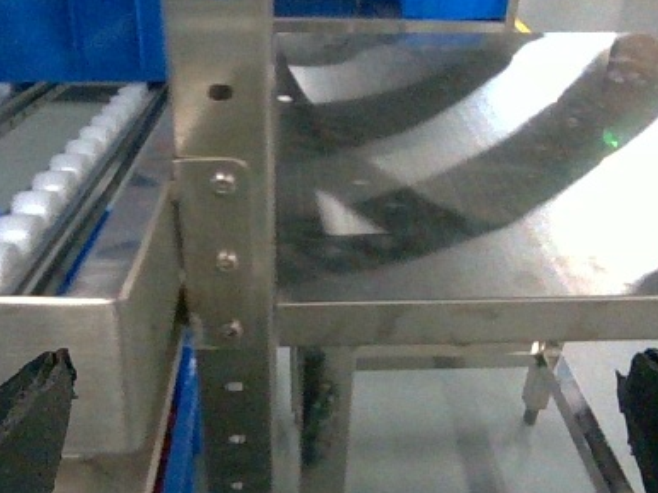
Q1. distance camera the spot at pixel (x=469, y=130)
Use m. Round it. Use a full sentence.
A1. The distance from the camera to the spot at pixel (x=469, y=130) is 0.68 metres.

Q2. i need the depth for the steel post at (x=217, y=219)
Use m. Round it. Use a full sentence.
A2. From the lens, the steel post at (x=217, y=219) is about 0.36 metres away.

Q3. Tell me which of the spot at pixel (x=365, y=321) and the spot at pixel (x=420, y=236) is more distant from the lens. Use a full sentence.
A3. Of the spot at pixel (x=365, y=321) and the spot at pixel (x=420, y=236), the one sitting further away is the spot at pixel (x=420, y=236).

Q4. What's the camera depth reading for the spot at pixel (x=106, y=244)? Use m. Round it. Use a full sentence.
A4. Looking through the camera, the spot at pixel (x=106, y=244) is about 0.28 metres away.

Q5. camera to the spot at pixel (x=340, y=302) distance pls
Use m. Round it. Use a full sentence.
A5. In this image, the depth of the spot at pixel (x=340, y=302) is roughly 0.43 metres.

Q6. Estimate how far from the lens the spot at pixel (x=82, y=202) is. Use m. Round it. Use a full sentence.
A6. Along the camera's viewing axis, the spot at pixel (x=82, y=202) is 0.45 metres out.

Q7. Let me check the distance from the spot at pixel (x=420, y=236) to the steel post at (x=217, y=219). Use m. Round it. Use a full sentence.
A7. The vector from the spot at pixel (x=420, y=236) to the steel post at (x=217, y=219) has a length of 0.19 metres.

